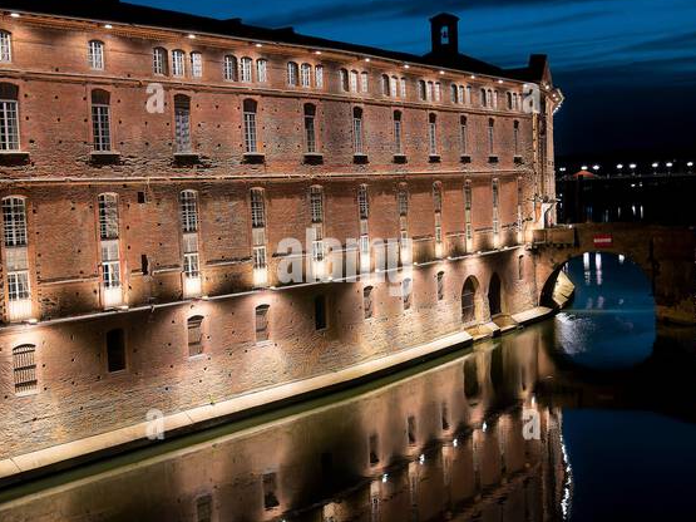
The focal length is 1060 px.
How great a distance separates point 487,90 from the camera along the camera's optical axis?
54.4m

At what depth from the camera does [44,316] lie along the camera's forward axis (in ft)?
93.0

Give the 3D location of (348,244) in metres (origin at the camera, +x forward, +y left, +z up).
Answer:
(41.35, 0.00, 0.64)

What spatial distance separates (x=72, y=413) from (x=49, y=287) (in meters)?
3.55

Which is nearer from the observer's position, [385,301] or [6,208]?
[6,208]

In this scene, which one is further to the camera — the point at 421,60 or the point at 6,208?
the point at 421,60

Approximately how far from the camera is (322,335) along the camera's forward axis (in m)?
39.7

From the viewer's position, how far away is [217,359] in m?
34.2

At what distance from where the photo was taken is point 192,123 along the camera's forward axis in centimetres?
3363

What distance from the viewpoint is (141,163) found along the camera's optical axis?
31507 mm

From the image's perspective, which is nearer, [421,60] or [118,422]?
[118,422]

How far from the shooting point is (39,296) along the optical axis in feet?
92.9

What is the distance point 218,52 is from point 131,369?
10.7 metres

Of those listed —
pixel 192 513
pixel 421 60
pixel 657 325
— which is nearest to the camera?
pixel 192 513

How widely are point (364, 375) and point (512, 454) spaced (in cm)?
960

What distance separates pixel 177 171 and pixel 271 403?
8664 millimetres

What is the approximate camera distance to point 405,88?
46254 millimetres

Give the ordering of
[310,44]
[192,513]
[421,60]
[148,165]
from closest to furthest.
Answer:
[192,513]
[148,165]
[310,44]
[421,60]

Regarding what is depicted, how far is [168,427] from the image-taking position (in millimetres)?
31966

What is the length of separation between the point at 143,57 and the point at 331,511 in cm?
1437

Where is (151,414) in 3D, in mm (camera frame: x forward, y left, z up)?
(31536, 5918, -4623)

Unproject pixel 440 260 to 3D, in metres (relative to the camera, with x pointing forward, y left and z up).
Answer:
(48.69, -4.26, 0.01)

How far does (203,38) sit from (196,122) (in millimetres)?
2586
